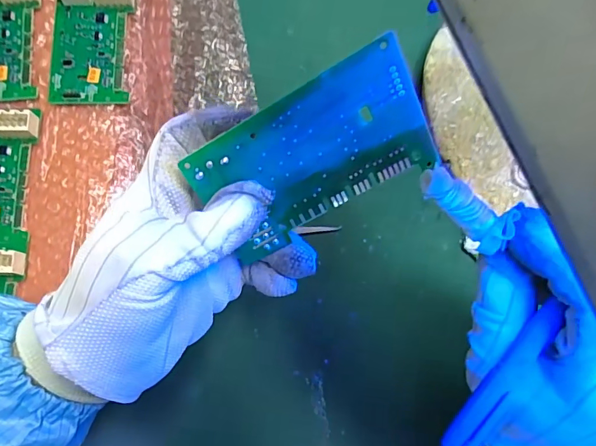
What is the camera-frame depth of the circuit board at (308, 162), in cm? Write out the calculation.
Edges: (199, 201), (410, 71)
Actual size parallel to the image plane ≈ 10.7 cm
Apparent size = √((410 - 199)² + (201 - 71)²) = 248 px
Focal length ≈ 430 px
Distance from the camera = focal length × actual size / apparent size = 430 × 10.7 / 248 = 18.6 cm
